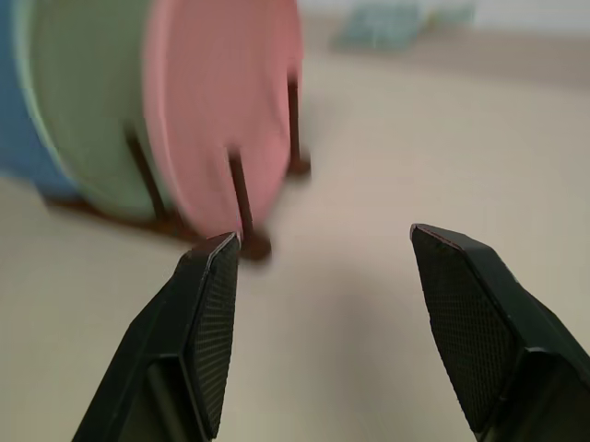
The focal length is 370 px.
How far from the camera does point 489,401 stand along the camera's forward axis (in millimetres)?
64

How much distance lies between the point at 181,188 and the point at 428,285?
0.13m

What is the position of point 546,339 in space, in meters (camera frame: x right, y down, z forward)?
(0.041, 0.019, 0.058)

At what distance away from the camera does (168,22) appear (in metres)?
0.15

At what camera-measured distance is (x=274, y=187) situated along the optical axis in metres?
0.30

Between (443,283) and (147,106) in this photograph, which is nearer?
(443,283)

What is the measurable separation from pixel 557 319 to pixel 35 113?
23.1cm

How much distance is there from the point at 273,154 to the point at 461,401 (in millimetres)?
235

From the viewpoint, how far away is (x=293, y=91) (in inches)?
11.71

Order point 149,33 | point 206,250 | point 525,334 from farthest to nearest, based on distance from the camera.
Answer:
point 149,33 > point 206,250 > point 525,334

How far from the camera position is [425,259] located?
9.4 cm

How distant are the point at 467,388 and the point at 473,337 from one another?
0.01 meters

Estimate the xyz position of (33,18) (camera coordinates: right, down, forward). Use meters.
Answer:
(-0.124, -0.098, 0.174)

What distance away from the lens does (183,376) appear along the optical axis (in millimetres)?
59

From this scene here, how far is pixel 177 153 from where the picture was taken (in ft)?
0.58

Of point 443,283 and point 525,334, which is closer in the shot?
point 525,334

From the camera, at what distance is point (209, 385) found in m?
0.07

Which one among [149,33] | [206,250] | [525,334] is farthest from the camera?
[149,33]

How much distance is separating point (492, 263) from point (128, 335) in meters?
0.07

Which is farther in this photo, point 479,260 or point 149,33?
point 149,33

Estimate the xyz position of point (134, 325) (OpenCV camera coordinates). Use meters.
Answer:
(-0.028, 0.019, 0.064)

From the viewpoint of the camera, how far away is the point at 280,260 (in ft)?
0.86

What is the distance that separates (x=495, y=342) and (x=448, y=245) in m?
0.02
